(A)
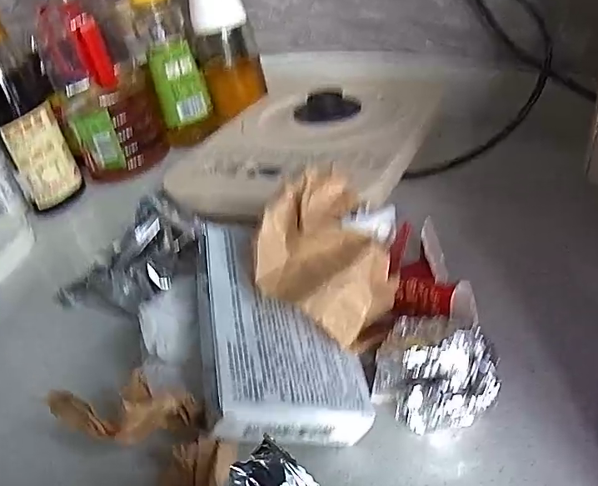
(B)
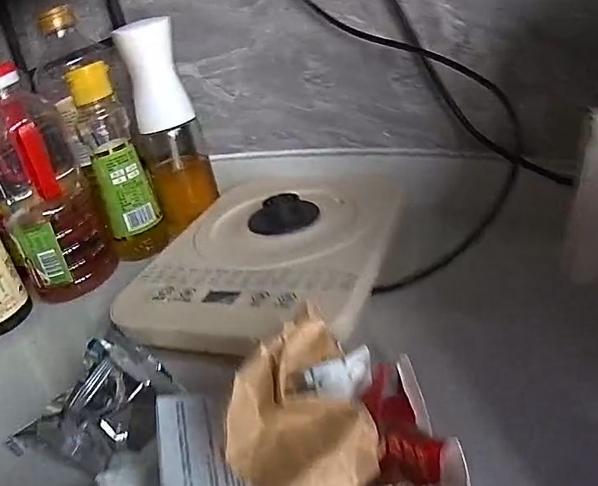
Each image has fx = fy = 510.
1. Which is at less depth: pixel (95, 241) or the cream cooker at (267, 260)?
It's the cream cooker at (267, 260).
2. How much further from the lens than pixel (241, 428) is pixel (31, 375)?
It's 0.168 m farther away.
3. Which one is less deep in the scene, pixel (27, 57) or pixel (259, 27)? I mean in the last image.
I'd say pixel (259, 27).
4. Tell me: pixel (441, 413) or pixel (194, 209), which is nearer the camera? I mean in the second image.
I'd say pixel (441, 413).
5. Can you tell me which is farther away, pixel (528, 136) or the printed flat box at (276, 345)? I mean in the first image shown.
Pixel (528, 136) is farther.
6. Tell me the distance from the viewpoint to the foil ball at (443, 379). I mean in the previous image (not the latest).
About 0.182 m.
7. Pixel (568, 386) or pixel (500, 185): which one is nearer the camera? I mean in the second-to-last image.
The closer one is pixel (568, 386).
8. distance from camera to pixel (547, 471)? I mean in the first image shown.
Roughly 0.174 m from the viewpoint.
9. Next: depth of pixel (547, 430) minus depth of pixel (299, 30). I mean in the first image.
My estimate is -0.310 m.
